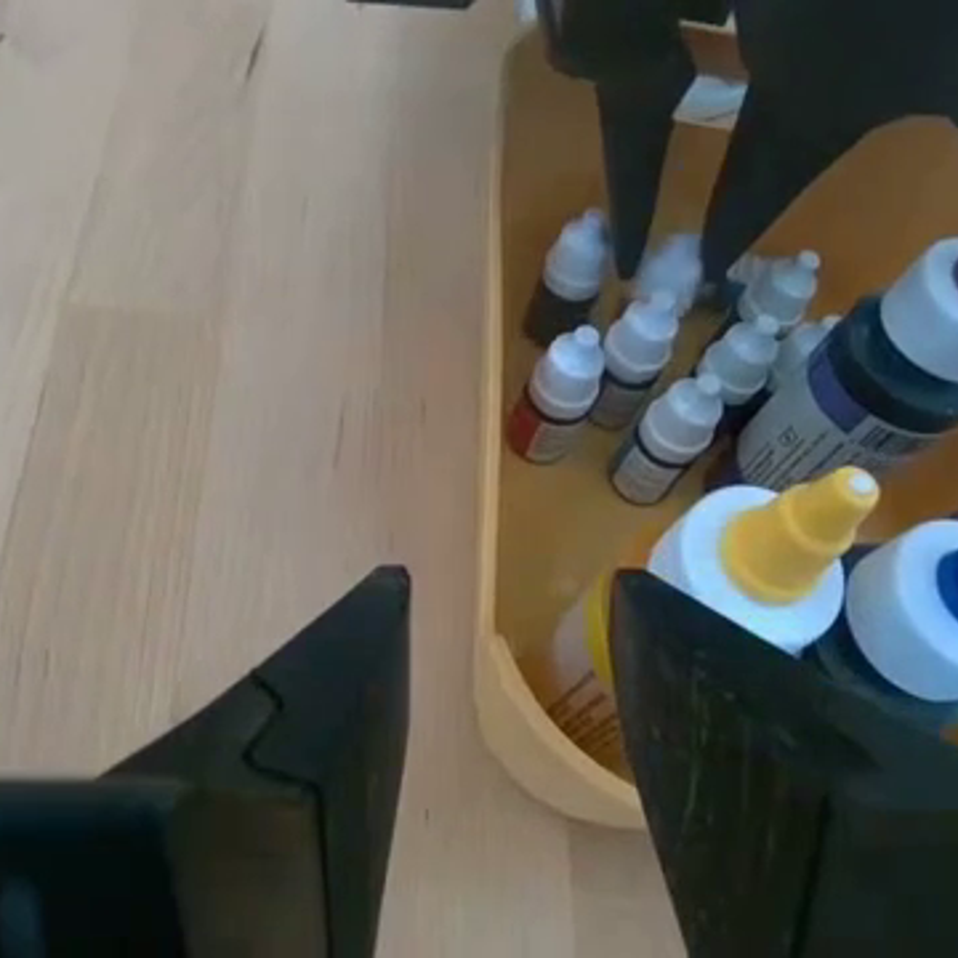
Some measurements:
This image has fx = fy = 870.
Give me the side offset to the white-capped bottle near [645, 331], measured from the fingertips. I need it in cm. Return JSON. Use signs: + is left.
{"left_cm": -4.4}
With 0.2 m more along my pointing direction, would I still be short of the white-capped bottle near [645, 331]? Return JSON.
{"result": false}
